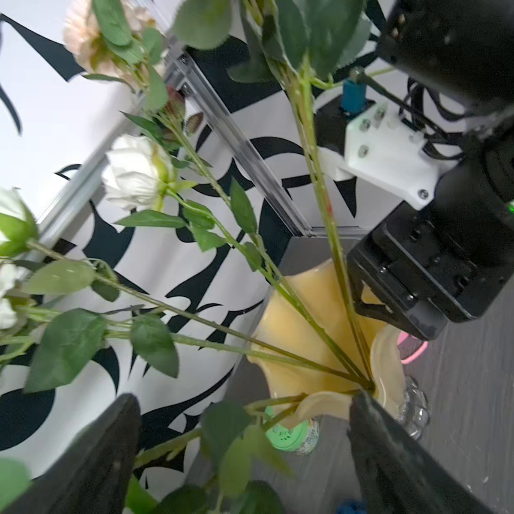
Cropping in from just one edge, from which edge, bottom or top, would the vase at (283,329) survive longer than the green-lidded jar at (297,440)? Bottom.
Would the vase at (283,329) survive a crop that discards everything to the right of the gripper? No.
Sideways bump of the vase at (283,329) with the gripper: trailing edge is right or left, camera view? Left.
